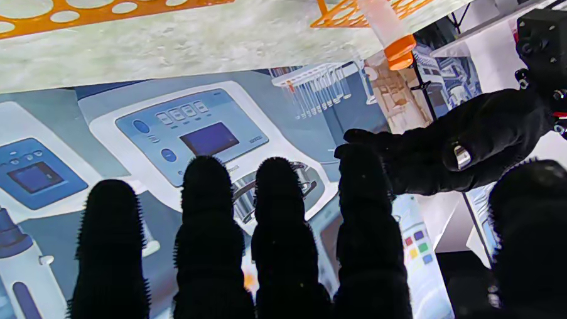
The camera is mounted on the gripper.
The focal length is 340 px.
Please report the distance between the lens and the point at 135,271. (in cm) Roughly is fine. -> 9 centimeters
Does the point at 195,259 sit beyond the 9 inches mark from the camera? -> Nope
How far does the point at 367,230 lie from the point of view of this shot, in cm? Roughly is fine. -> 11 centimeters
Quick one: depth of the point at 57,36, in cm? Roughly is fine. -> 34 centimeters
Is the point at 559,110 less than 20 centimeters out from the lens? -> Nope
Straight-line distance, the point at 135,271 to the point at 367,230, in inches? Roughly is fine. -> 3 inches
